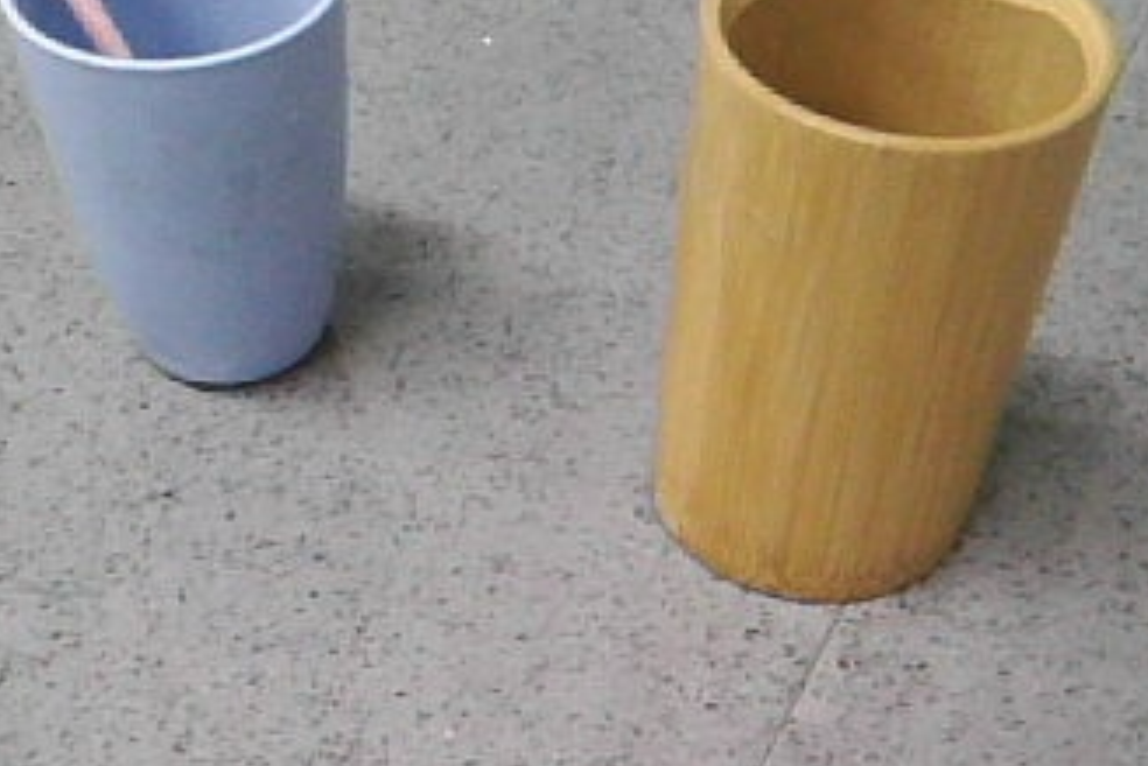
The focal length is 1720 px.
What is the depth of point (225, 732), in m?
0.39
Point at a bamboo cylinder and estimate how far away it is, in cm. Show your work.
Pixel: (908, 82)
Endpoints: (681, 200), (1029, 318)
Span in the image = sqrt((1029 - 681)^2 + (318 - 200)^2) = 367 px
Actual span: about 7.6 cm
Depth = focal length * actual span / span in the image = 1720 * 7.6 / 367 = 35.6 cm
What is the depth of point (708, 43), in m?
0.34
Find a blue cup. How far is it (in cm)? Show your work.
Pixel: (197, 152)
Endpoints: (47, 136), (344, 136)
Span in the image = 344 - 47 = 297 px
Actual span: about 6.9 cm
Depth = focal length * actual span / span in the image = 1720 * 6.9 / 297 = 40.0 cm
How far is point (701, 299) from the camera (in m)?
0.37
